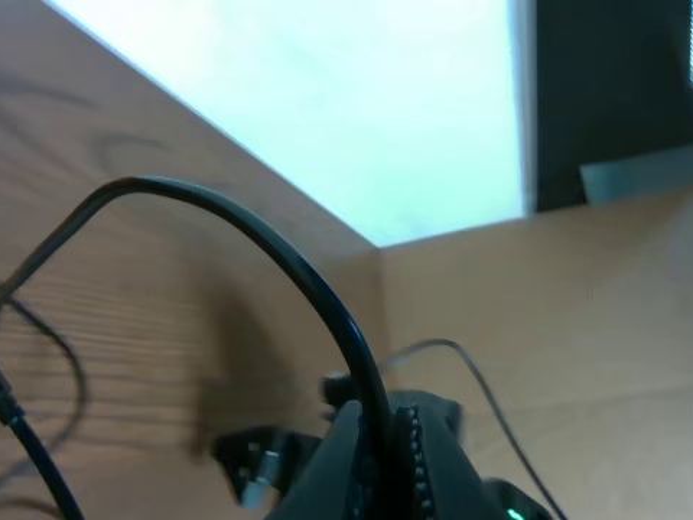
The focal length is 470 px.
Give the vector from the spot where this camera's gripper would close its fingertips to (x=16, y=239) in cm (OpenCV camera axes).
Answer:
(-22.5, -4.8, 23.4)

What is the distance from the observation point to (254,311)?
22.99 inches

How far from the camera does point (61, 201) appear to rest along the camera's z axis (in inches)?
14.45

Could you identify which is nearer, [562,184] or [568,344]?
[568,344]

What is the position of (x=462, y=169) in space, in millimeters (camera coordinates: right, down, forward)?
(204, -157, 803)

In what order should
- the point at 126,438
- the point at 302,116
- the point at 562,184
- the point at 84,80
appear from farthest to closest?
the point at 562,184 > the point at 302,116 > the point at 84,80 > the point at 126,438

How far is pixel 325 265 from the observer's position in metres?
0.829

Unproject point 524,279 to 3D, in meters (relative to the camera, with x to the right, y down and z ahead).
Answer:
(0.399, 0.043, 1.013)

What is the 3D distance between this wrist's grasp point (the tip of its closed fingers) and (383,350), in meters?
0.965

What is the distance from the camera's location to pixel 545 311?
984mm

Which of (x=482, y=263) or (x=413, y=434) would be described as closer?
(x=413, y=434)

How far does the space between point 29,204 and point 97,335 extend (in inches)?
4.11

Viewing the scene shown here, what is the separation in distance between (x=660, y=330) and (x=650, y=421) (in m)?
0.183

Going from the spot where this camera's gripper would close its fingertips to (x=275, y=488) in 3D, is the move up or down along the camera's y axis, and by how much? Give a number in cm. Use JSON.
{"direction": "down", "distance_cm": 16.2}

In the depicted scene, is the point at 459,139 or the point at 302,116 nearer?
the point at 302,116

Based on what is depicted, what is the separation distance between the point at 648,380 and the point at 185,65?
38.35 inches

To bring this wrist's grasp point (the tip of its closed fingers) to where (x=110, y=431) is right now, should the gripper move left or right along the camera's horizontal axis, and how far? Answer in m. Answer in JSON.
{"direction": "left", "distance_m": 0.183}

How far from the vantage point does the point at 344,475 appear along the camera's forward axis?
0.064 meters

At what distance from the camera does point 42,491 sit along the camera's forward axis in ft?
1.021

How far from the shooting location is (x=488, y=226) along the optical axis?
1070mm

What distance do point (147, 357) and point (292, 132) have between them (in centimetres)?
34.5

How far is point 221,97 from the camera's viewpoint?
1.761 feet

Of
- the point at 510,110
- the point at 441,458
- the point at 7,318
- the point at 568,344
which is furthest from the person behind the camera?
the point at 568,344

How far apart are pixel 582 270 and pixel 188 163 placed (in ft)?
2.718

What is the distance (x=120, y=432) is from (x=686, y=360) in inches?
38.87

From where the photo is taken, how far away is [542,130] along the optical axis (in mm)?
881

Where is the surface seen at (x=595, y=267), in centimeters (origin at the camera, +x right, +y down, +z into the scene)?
(53.9, 1.7, 96.5)
